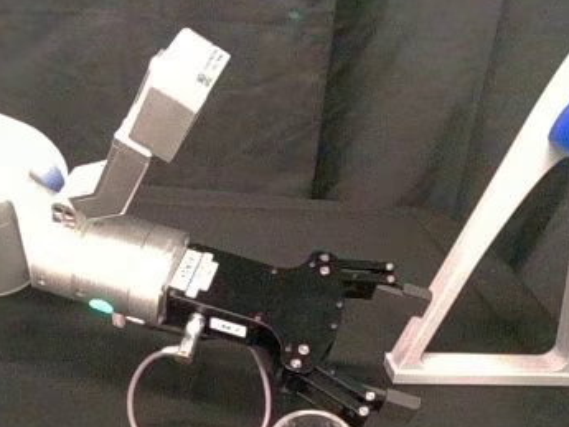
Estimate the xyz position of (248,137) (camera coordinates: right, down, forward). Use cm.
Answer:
(-4.5, -9.2, 80.6)

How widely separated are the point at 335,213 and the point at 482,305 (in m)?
0.23

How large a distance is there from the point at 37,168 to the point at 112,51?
1.317ft

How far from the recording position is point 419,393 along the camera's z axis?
51.0 centimetres

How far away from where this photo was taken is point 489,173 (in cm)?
85.7

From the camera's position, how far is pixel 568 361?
542 millimetres

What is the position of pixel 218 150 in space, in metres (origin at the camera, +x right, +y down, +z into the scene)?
(-0.082, -0.076, 0.812)

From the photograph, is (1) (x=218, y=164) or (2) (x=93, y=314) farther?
(1) (x=218, y=164)

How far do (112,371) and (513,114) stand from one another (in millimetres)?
589

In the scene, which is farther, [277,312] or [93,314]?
[93,314]

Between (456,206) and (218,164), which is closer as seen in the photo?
(218,164)

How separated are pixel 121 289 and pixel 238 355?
6.96 inches

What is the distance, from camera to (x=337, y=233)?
0.77m

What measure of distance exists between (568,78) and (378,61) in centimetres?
37.8

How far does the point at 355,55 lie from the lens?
0.79 metres

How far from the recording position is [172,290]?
1.181 ft

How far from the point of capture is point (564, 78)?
0.43m

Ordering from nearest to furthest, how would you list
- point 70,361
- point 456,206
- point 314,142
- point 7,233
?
point 7,233 → point 70,361 → point 314,142 → point 456,206

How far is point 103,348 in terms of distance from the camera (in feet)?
1.62

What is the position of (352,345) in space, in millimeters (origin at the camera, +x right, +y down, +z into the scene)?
(58, 114, 555)

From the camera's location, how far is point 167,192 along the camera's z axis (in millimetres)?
805

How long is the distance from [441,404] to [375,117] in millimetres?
417

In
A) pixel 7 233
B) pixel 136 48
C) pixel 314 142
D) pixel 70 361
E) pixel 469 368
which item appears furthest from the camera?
pixel 314 142
